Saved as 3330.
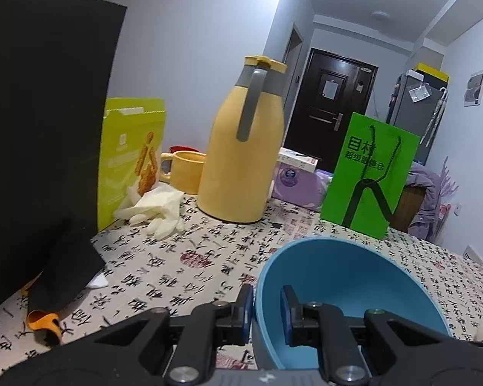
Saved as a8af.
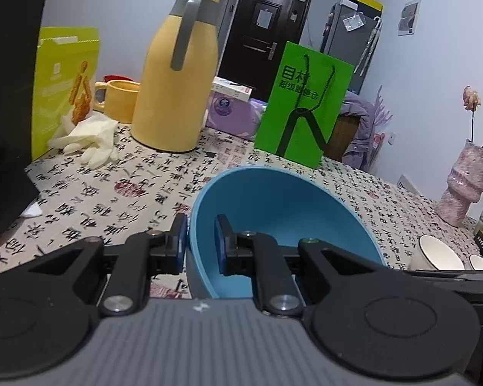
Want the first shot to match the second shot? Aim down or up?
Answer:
Down
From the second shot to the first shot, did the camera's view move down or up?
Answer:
Up
